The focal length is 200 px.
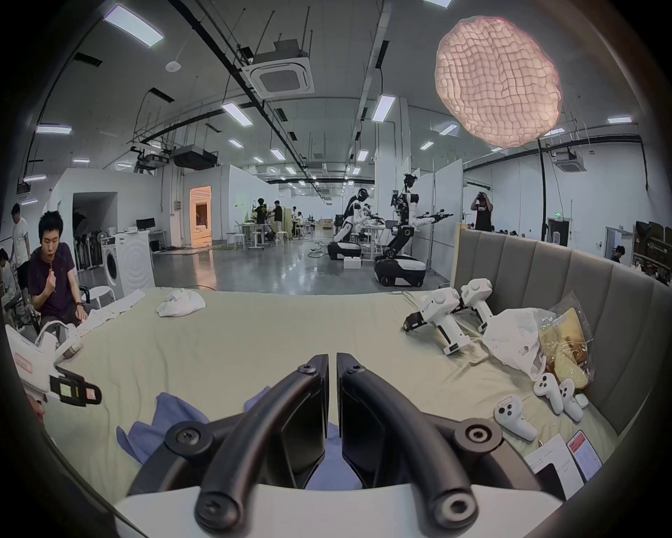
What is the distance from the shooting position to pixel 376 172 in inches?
219.91

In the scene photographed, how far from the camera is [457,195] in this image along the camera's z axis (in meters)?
2.239

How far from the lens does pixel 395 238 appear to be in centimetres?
262.1

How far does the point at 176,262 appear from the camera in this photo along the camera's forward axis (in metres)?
3.875

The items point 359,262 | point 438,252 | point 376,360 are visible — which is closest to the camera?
point 376,360

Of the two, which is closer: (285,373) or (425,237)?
(285,373)

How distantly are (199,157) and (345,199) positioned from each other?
5326 mm

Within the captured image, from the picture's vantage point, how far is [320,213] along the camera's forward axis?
22.090 ft

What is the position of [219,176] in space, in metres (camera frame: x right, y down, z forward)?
(-4.086, -3.268, 5.729)

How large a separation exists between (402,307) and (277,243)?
5.968 metres

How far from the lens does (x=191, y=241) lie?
235.68 inches

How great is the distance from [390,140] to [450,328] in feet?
20.845

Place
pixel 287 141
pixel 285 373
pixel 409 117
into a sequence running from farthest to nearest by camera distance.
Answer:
pixel 287 141 > pixel 409 117 > pixel 285 373

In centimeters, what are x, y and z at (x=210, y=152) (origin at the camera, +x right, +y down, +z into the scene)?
(-460.8, -428.1, 548.8)

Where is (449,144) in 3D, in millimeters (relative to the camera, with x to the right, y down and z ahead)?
(4220, -4674, 5709)

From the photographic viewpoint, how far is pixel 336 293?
7.745 ft

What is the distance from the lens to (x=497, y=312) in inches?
24.36

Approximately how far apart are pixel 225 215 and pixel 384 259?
5.886m

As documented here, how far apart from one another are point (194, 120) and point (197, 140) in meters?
2.265

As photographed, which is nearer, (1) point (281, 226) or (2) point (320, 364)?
(2) point (320, 364)

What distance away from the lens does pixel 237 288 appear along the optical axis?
8.171ft

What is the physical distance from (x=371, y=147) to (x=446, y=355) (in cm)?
715.3

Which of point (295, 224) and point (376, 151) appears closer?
point (376, 151)
